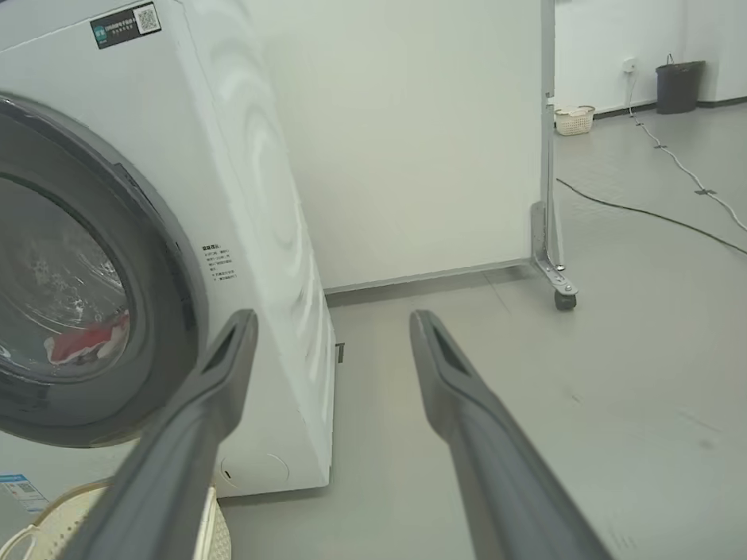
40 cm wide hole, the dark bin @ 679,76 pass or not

yes

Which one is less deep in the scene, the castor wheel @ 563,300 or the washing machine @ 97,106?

washing machine

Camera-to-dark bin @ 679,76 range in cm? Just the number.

224.8

